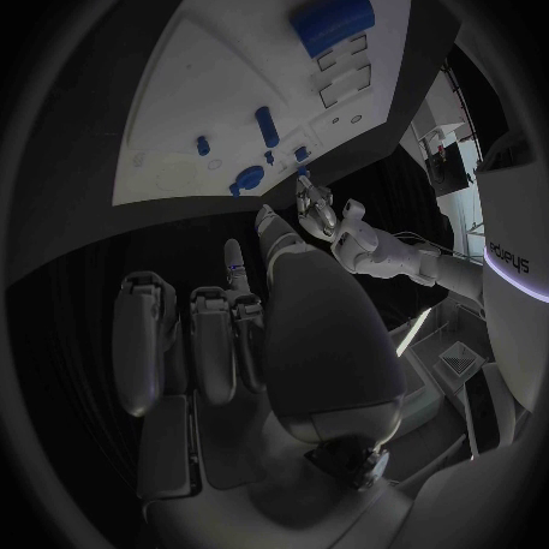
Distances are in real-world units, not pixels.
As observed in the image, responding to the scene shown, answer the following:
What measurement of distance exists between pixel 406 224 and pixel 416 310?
0.627m

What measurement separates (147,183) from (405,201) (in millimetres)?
1618

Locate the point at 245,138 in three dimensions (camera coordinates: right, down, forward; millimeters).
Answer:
(-39, -146, 185)

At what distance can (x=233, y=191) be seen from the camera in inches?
12.96

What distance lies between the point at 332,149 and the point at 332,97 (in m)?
0.236

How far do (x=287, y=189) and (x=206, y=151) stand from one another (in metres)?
0.445

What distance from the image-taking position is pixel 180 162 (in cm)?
18.2

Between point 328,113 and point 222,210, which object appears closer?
point 328,113

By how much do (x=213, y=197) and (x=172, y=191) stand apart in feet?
0.410

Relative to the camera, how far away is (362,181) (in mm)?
1042

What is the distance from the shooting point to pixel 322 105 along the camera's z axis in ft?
0.600

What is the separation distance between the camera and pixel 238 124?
15.5cm

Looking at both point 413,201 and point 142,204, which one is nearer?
point 142,204

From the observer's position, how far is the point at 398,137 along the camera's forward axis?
1.198 feet

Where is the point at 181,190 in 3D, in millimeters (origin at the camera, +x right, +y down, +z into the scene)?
(-167, -121, 247)

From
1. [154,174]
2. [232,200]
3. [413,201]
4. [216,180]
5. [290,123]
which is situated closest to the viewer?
[154,174]

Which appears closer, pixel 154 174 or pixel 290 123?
pixel 154 174

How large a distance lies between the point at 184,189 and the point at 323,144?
29.5 centimetres

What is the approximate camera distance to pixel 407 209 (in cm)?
105.3

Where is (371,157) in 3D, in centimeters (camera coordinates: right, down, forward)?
(39.2, -37.7, 51.3)

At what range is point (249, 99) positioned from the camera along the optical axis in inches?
4.95

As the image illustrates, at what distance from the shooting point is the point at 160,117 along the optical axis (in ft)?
0.304

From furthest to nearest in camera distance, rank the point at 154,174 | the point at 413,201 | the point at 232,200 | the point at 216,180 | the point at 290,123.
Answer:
the point at 413,201, the point at 232,200, the point at 216,180, the point at 290,123, the point at 154,174
